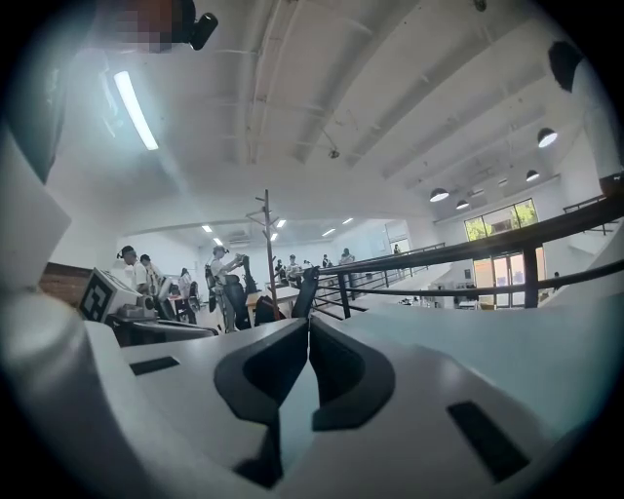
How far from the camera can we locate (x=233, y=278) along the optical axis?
7.127ft

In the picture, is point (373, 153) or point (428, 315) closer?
point (428, 315)

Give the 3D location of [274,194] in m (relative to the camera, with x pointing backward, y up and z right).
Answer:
(-3.125, 1.128, -0.839)

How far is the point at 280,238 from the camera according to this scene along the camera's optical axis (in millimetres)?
5142

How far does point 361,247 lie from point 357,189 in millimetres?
2052

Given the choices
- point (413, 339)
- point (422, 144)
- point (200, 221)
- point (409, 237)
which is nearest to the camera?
point (413, 339)

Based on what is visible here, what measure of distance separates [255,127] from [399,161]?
3.936 metres

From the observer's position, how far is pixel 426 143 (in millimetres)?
2775

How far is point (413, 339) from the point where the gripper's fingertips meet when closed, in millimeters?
542

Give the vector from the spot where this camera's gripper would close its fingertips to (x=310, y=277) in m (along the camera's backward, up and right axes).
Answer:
(-1.467, -0.296, -0.012)

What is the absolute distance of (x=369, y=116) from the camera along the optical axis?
91.62 inches

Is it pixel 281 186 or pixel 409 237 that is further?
pixel 409 237

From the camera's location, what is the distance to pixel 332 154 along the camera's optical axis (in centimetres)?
232.7

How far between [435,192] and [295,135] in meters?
3.487

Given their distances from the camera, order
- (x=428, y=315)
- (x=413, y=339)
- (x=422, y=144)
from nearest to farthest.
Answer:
1. (x=413, y=339)
2. (x=428, y=315)
3. (x=422, y=144)

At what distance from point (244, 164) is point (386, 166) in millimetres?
3943

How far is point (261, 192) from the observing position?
9.828 feet

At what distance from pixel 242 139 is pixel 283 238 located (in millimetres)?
3425

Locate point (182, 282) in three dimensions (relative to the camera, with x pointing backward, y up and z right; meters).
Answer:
(-3.150, -0.996, -3.475)

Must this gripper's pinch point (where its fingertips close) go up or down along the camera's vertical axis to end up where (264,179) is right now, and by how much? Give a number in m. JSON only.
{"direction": "up", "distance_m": 1.504}

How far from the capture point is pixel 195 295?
329.8cm

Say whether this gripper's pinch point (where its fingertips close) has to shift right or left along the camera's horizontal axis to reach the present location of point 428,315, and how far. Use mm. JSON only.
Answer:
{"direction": "right", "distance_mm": 531}

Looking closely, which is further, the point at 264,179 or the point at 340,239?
the point at 340,239

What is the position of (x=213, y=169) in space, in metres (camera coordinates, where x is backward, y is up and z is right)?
(-2.570, 1.610, -2.095)

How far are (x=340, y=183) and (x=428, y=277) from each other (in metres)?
4.294

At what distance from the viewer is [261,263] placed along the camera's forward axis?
5.468m

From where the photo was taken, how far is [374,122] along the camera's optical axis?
8.123 ft
